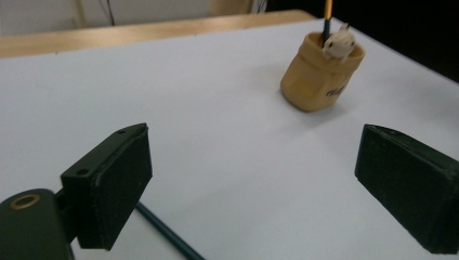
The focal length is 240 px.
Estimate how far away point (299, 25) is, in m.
0.517
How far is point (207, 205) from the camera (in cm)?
19.1
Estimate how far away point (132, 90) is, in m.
0.273
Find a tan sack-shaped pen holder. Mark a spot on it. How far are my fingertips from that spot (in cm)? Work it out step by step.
Where the fingertips would meet: at (250, 134), depth ≈ 11.2 cm
Tan sack-shaped pen holder: at (317, 75), depth ≈ 26.8 cm
Ahead = object depth - fingertip depth = 26.8 - 11.2 = 15.6 cm
Right of the fingertips ≈ 9.1 cm
Down from the fingertips ≈ -6.4 cm
Total distance = √(ahead² + right² + down²) = √(15.6² + 9.1² + (-6.4)²) = 19.2 cm
